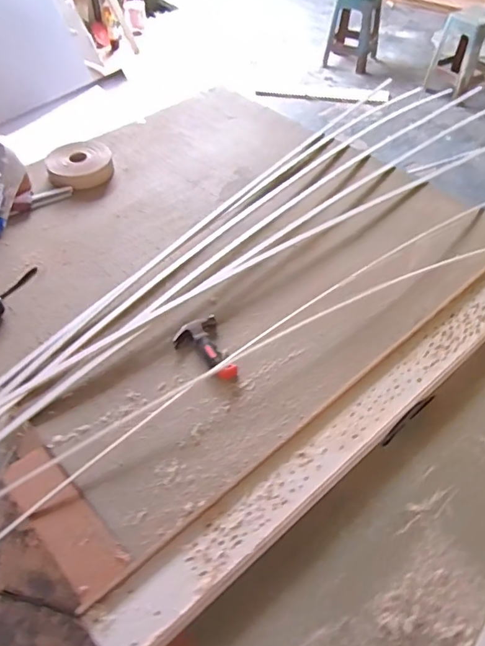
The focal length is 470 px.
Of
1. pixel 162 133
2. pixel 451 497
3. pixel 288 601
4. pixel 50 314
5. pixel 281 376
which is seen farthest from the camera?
pixel 162 133

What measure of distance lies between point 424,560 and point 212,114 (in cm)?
144.9

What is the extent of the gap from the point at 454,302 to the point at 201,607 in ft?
2.614

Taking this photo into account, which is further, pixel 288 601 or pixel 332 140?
pixel 332 140

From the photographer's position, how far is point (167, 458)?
798 mm

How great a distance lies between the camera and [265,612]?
0.632 meters

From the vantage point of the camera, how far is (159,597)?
24.75 inches

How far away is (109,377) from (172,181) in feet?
2.323

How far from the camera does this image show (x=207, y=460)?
0.800 metres

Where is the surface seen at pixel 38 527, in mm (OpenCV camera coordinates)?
(-322, 323, 703)

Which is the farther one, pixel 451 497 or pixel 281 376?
pixel 281 376

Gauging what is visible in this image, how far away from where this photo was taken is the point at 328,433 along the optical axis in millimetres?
813

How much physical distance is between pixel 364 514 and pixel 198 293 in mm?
576

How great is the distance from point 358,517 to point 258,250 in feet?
2.205

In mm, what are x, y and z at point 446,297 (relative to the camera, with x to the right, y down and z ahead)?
(442, -50, 1061)

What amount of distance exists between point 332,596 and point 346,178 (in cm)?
112.6

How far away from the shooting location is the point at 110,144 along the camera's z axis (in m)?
1.504

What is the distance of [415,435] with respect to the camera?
2.692ft

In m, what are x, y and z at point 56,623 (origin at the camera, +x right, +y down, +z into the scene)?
(-0.549, 0.883, 1.280)

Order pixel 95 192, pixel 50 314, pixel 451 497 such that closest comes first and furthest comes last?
pixel 451 497, pixel 50 314, pixel 95 192

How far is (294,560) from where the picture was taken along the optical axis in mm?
676

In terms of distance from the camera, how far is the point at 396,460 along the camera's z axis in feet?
2.598

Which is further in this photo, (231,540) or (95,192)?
(95,192)
